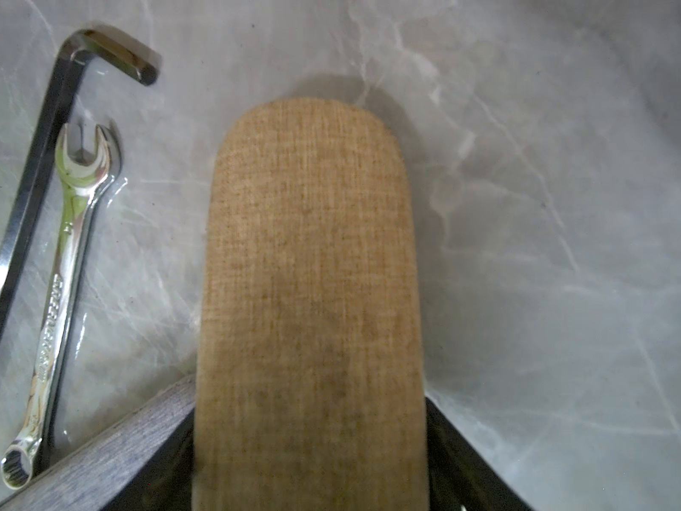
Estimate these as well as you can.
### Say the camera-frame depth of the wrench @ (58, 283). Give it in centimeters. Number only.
12.3

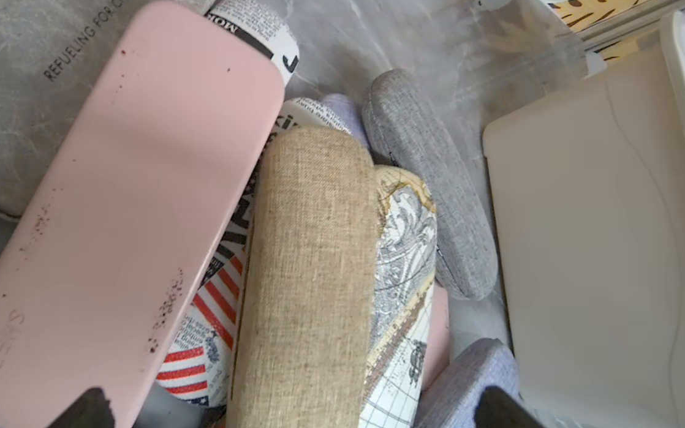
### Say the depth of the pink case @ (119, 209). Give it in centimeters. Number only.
14.7

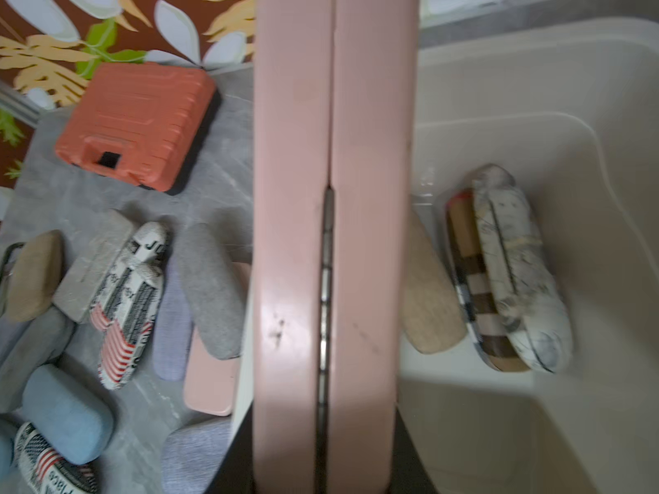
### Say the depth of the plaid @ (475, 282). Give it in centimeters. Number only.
25.7

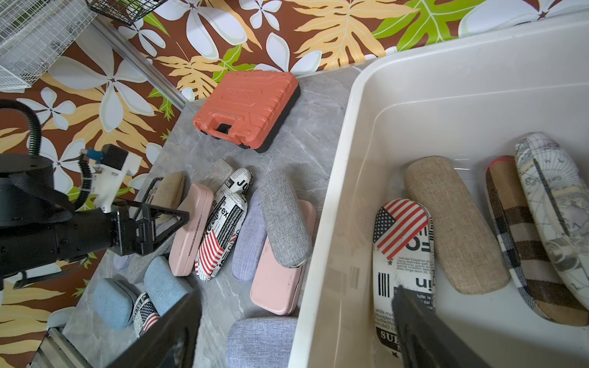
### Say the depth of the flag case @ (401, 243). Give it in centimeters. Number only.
25.9

